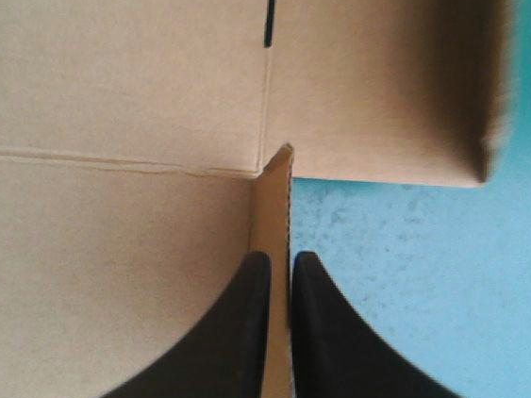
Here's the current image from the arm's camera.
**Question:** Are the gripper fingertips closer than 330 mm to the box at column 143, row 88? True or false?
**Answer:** true

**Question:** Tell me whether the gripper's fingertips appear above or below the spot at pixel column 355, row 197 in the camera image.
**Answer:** below

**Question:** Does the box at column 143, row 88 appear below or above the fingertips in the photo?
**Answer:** above

